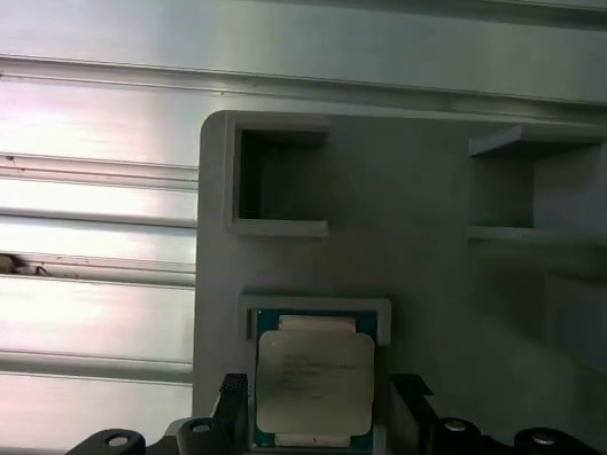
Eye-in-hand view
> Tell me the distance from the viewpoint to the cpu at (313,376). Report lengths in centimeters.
Approximately 16.7 cm.
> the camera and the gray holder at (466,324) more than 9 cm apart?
Yes.
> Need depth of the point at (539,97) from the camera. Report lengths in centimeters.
Approximately 19.0 cm.
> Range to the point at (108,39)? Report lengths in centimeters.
Approximately 18.0 cm.
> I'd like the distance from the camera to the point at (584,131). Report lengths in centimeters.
Approximately 14.8 cm.
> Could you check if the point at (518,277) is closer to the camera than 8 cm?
No.
